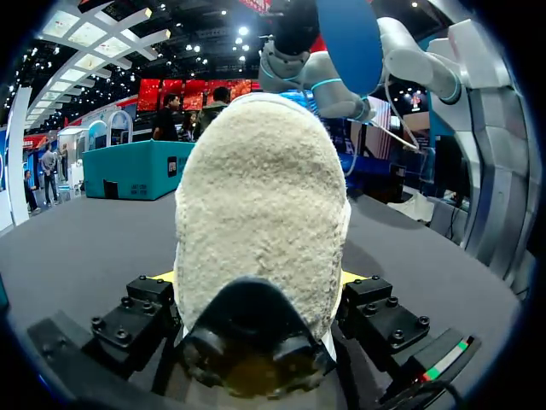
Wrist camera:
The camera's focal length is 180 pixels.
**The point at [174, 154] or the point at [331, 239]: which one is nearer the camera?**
the point at [331, 239]

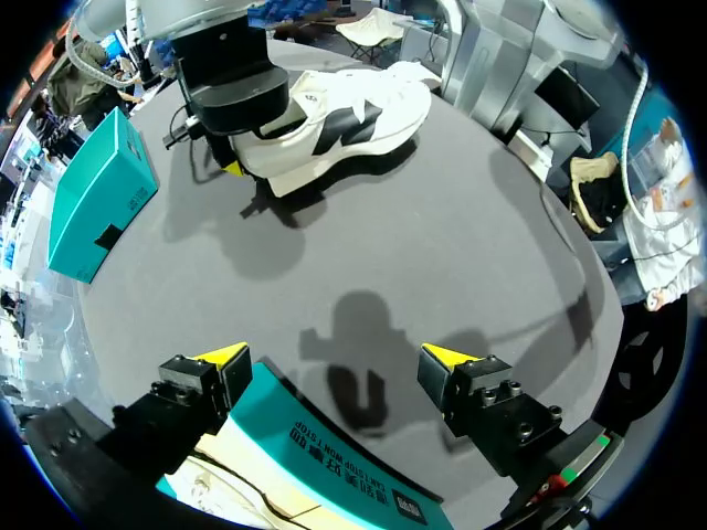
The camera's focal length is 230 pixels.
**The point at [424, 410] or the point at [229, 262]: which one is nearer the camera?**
the point at [424, 410]

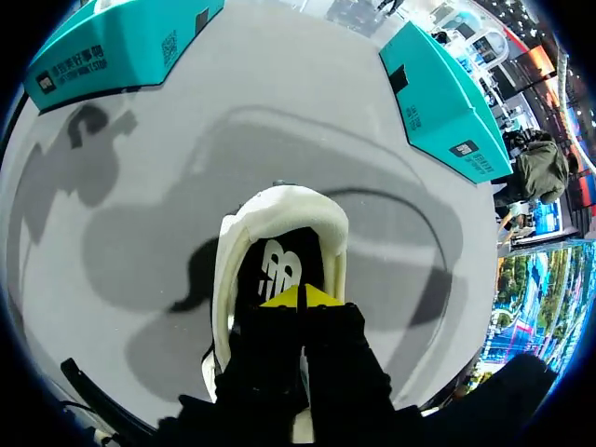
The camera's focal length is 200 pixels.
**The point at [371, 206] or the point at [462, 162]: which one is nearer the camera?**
the point at [371, 206]

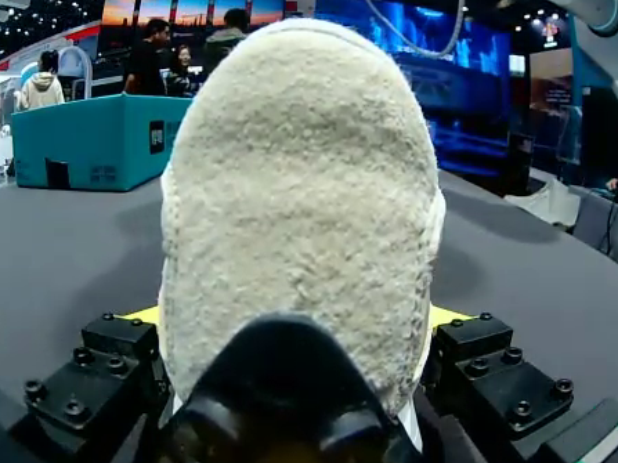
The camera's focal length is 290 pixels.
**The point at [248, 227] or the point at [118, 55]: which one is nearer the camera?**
the point at [248, 227]

